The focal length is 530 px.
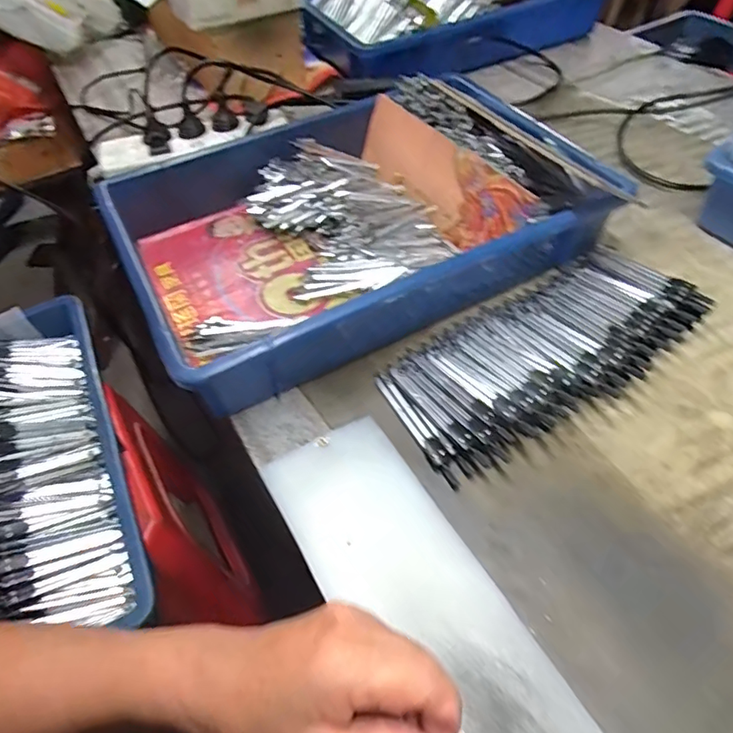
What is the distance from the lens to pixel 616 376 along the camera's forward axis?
1.298 ft

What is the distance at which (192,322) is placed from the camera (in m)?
0.472

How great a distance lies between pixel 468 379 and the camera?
1.350 feet

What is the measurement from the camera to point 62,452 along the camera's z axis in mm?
521

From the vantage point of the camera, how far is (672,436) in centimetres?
39.5

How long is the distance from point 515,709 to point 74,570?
376 millimetres

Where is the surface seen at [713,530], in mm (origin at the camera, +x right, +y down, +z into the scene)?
(231, 109, 351)

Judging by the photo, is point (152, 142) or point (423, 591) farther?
point (152, 142)

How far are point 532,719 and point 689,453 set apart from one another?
220mm

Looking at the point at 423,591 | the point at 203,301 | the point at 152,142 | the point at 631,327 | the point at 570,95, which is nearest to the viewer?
the point at 423,591

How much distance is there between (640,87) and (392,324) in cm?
55.0

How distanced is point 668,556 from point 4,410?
59.0 centimetres

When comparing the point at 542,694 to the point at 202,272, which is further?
the point at 202,272

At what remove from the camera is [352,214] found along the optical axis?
1.675 ft

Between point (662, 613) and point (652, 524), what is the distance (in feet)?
0.191

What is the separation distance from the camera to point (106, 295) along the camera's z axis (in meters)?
1.079

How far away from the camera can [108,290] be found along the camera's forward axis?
3.496 feet

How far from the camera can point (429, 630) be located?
309 millimetres

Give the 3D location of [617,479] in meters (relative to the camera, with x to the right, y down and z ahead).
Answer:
(0.179, 0.081, 0.376)

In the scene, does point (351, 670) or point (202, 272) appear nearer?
point (351, 670)

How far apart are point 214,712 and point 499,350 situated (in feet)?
1.024

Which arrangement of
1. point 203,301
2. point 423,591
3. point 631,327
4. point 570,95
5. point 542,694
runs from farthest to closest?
point 570,95 > point 203,301 > point 631,327 > point 423,591 > point 542,694

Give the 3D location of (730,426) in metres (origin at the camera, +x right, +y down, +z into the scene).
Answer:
(0.275, 0.045, 0.398)
